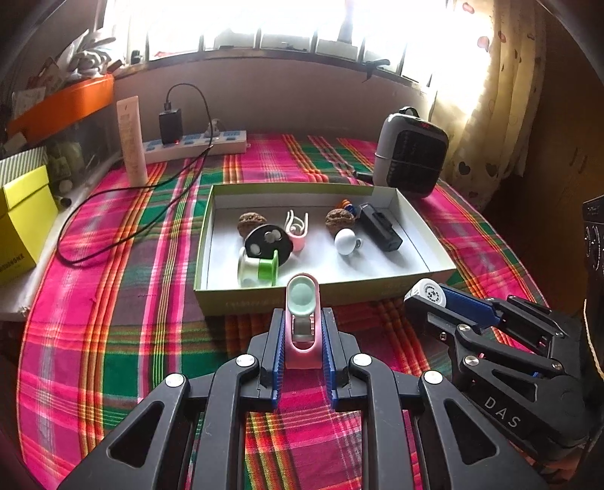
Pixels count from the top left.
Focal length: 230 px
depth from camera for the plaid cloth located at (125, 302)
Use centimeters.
16.5 cm
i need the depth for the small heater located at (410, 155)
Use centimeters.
29.6 cm
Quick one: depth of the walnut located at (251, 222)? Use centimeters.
22.2 cm
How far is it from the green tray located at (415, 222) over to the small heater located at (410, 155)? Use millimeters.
117 mm
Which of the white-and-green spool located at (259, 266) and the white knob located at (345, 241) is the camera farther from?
the white knob
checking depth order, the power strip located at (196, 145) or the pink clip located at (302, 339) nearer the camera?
the pink clip
